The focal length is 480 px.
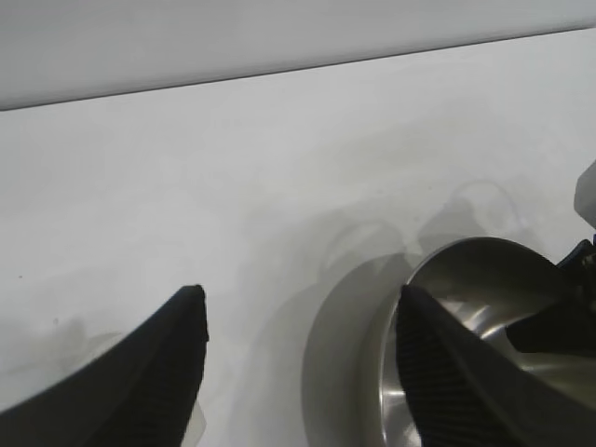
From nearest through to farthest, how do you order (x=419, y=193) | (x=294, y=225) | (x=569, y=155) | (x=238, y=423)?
(x=238, y=423), (x=294, y=225), (x=419, y=193), (x=569, y=155)

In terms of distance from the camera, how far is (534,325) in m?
0.332

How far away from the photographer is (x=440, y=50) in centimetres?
55.1

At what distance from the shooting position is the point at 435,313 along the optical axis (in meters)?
0.104

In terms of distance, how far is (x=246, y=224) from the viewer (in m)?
0.382

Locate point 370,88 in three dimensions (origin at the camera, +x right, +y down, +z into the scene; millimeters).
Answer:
(67, -125, 488)

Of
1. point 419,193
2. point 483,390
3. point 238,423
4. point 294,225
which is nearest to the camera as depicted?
point 483,390

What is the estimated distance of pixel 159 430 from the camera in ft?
0.259

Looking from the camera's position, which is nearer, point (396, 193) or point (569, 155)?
point (396, 193)

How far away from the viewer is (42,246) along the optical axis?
0.318 metres

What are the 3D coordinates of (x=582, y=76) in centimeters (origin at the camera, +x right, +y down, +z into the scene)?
(34.9, -16.8, 60.8)

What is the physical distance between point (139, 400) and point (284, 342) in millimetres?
300

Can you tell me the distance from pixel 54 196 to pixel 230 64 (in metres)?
0.181

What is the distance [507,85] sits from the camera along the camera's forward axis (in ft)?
1.851

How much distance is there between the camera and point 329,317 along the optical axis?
386 mm

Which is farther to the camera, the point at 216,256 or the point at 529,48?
the point at 529,48

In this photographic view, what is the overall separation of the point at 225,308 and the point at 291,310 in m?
0.052

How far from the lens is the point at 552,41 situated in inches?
24.45

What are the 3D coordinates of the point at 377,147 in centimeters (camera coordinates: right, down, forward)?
(7.1, -6.1, 46.6)

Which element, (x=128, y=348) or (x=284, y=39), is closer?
(x=128, y=348)

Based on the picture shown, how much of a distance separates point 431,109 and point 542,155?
0.454 ft

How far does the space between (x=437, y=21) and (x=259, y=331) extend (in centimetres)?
36.2

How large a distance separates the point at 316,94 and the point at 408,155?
109 mm
